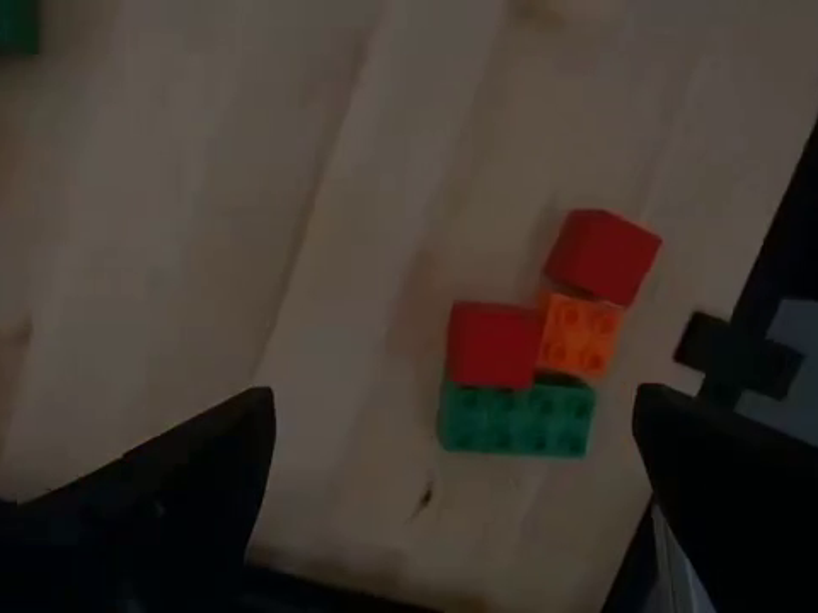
If the arm jogs its gripper a bit to the left in the camera image, does that move it toward or away from the long green plastic brick at x=532, y=423? Return JSON. -> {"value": "away from"}
Would cropping away the right half of this picture keep the orange block at x=581, y=320 in view? Return JSON. -> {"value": "no"}
